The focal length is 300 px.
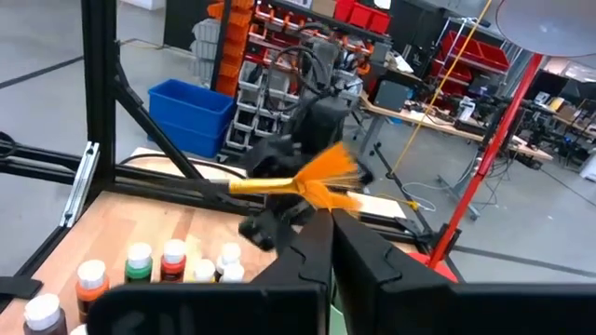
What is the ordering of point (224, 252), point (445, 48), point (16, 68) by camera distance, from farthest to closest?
point (445, 48), point (16, 68), point (224, 252)

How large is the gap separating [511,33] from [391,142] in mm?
3520

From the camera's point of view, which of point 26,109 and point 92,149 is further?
point 26,109

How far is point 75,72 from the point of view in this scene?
2779 millimetres

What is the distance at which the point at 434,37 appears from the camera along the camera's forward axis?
172.30 inches

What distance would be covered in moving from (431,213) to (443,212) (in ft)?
0.56

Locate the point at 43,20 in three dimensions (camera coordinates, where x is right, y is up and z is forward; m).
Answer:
(-3.092, 1.810, 3.613)

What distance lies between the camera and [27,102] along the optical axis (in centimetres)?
216.8

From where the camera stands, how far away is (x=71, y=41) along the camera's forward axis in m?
3.34

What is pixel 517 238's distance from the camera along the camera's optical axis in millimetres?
2680

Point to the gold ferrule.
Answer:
(261, 186)

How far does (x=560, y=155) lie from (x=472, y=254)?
437.3 centimetres

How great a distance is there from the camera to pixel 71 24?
377.0 centimetres

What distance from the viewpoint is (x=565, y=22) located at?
1.205 ft

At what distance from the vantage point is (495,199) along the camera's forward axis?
3.27 metres

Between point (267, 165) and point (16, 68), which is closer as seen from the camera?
point (267, 165)

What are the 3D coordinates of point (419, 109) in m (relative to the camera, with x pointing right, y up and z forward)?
(0.935, 0.468, 2.334)

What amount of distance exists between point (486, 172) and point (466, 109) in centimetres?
242.0
